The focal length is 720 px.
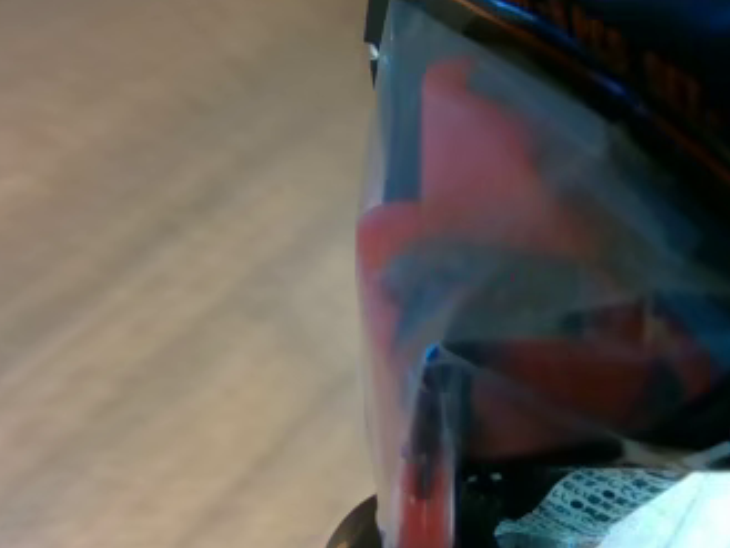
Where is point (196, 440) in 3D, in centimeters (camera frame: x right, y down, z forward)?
(-7.0, 7.0, 30.9)

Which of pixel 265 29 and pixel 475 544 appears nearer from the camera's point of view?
pixel 475 544

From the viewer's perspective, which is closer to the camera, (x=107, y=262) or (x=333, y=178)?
(x=107, y=262)

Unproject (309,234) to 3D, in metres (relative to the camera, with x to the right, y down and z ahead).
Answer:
(-0.026, -0.019, 0.355)

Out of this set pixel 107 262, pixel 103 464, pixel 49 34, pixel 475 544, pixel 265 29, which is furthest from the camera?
pixel 265 29

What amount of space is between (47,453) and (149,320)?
66 millimetres

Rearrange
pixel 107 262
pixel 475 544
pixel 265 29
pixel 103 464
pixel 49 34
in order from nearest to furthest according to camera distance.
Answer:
pixel 475 544
pixel 103 464
pixel 107 262
pixel 49 34
pixel 265 29

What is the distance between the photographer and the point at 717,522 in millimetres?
366

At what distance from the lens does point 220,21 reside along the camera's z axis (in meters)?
0.379

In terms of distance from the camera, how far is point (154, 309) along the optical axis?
12.70 inches

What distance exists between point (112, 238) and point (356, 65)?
0.157 meters

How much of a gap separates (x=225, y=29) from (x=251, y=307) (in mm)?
148

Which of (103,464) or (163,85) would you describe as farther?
(163,85)

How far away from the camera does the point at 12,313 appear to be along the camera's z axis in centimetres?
30.7

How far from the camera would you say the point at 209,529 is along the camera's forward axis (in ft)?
0.983

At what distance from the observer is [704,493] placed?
369mm

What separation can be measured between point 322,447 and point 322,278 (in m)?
0.079

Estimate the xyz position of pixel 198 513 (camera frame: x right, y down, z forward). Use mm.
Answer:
(-68, 99, 300)

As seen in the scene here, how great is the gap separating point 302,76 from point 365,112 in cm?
3.7

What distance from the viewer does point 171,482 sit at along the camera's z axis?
0.990ft

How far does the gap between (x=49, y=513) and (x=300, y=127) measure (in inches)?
8.18

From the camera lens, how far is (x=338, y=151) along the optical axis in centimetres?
37.3

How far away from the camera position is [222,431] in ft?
1.029
